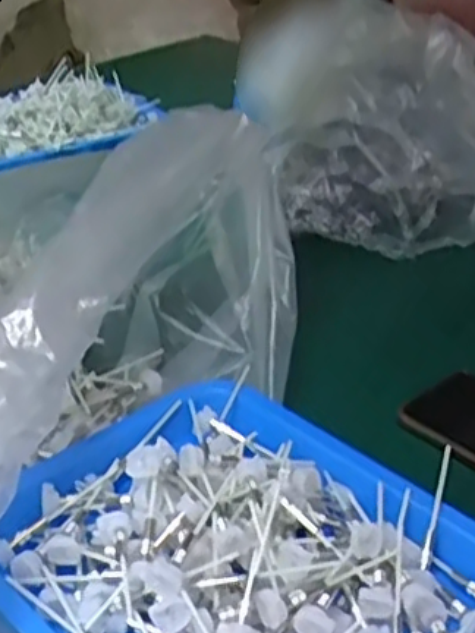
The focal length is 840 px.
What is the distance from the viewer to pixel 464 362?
2.463 ft

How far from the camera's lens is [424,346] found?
0.781 m

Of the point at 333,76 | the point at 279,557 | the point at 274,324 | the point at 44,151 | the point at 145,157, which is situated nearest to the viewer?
the point at 279,557

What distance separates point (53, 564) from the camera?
451 millimetres

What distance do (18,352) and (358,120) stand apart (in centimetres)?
44.6

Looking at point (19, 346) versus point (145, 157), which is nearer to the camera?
point (19, 346)

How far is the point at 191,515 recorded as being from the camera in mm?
439

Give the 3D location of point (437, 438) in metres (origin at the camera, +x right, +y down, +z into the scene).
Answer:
(0.136, 0.083, 0.560)

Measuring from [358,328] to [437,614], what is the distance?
0.415 m

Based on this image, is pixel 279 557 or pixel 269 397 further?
pixel 269 397

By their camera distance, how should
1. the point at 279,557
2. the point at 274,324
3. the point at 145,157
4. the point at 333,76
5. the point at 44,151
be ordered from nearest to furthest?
the point at 279,557 < the point at 145,157 < the point at 274,324 < the point at 333,76 < the point at 44,151

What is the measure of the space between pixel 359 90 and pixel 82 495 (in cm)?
46.7

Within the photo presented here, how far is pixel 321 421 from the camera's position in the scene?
2.686ft

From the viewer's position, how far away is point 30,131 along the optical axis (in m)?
1.031

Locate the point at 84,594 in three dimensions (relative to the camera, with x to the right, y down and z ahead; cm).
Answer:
(-8.1, 14.7, 43.1)

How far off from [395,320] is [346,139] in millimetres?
175

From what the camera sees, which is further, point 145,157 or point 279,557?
point 145,157

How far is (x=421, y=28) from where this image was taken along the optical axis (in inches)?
33.48

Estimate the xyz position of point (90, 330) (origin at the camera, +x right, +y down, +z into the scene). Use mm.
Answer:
(-88, 9, 501)

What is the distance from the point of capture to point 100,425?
1.830ft

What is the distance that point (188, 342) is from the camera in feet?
2.013

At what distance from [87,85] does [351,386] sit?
54.9 centimetres

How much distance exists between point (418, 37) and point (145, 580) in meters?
0.642
